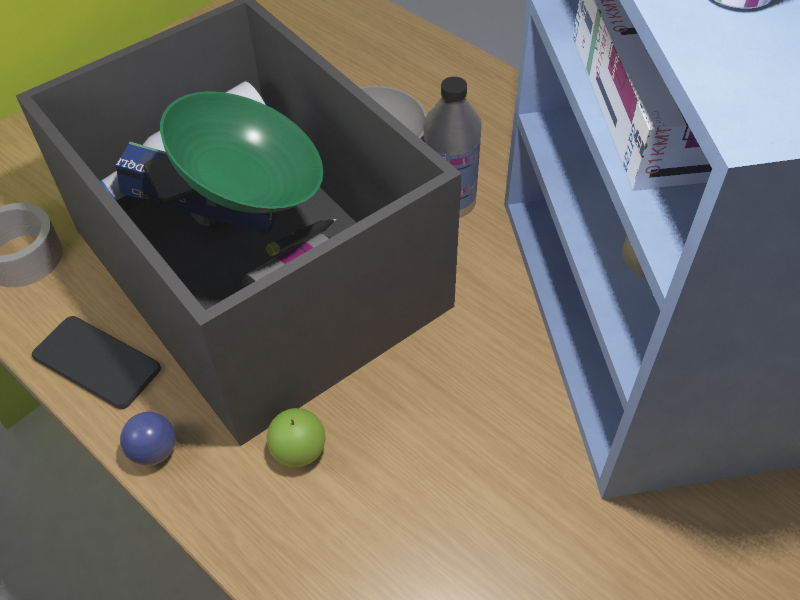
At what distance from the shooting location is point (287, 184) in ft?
3.157

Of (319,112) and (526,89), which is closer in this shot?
(526,89)

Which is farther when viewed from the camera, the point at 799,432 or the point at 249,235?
the point at 249,235

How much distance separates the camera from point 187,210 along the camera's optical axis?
1.019 meters

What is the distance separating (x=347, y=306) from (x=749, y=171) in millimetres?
459

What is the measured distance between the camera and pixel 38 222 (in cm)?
110.5

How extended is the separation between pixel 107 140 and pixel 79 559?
839mm

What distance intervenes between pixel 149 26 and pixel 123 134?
1.480 feet

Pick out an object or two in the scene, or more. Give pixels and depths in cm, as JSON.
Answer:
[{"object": "marker", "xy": [298, 236], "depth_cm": 100.4}, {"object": "ball", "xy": [147, 438], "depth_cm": 89.1}]

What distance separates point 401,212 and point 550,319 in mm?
262

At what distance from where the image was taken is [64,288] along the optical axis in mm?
1079

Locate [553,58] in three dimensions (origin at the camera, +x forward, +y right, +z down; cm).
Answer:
(85.1, 14.9, -23.4)

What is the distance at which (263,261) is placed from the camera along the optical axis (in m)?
1.097

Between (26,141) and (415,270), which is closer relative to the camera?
(415,270)

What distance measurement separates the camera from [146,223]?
1.139m

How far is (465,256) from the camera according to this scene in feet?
3.610

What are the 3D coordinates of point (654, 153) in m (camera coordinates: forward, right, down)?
(0.698, 0.202, -0.116)

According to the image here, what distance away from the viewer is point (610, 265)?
87.4 centimetres
